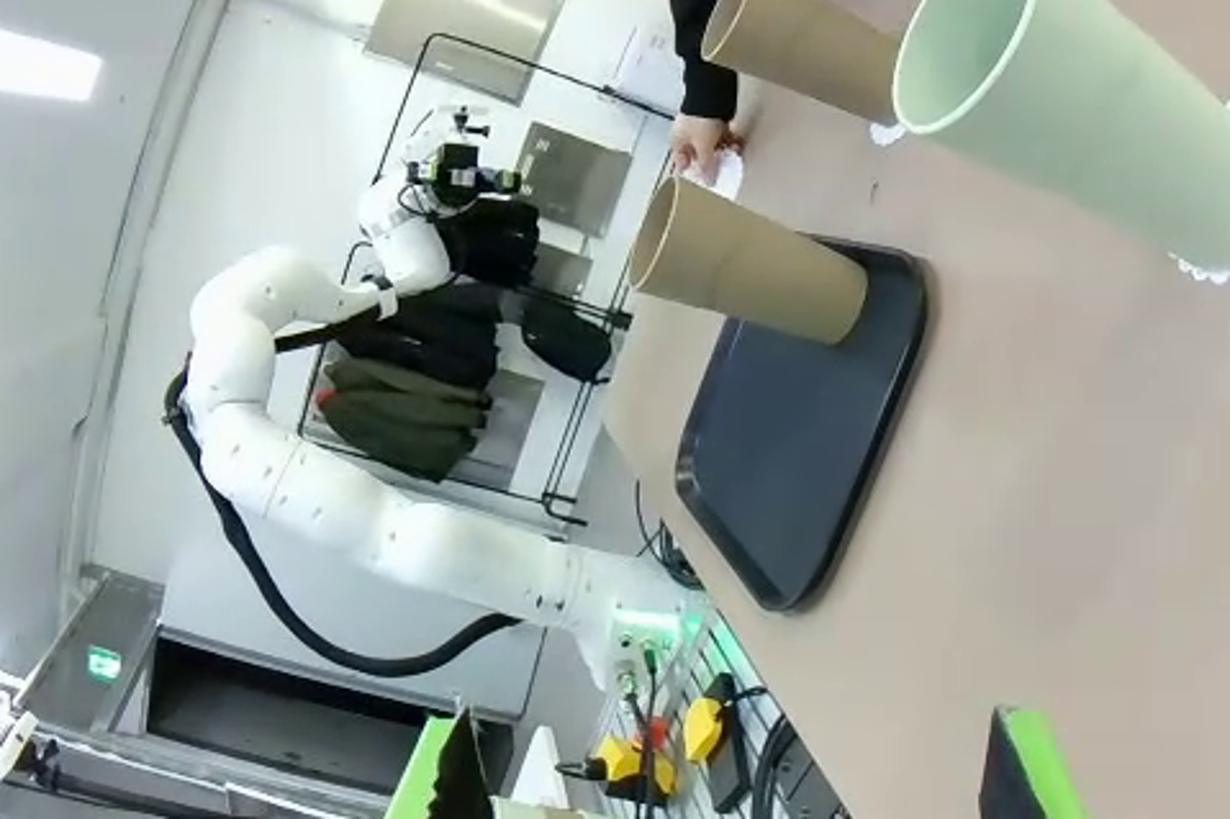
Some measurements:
Taking the black tray seen at <789, 424> as the reference point, is the mint cup seen at <1023, 70> to the right or to the left in the picture?
Answer:
right
Does the width of the tan cup seen at <710, 252> exceed 3 cm?
Answer:
Yes.
The mint cup seen at <1023, 70> stays where it is. Does the tan cup seen at <710, 252> need to be moved left or right to reach it?
Answer:
right
If the mint cup seen at <1023, 70> were pushed to the tan cup seen at <710, 252>, would it move closer to the viewer or farther from the viewer?
Answer:
farther
If the robot picked up the black tray seen at <789, 424> and set it down at the mint cup seen at <1023, 70>, would the object move farther from the camera or closer to the camera?
Answer:
closer
Assuming the mint cup seen at <1023, 70> stays put, should the black tray seen at <789, 424> be carried down or up in the picture to reach it?
Answer:
up
Which is it in the photo: is the black tray seen at <789, 424> up or down from the tan cup seen at <710, 252>?
Answer:
down
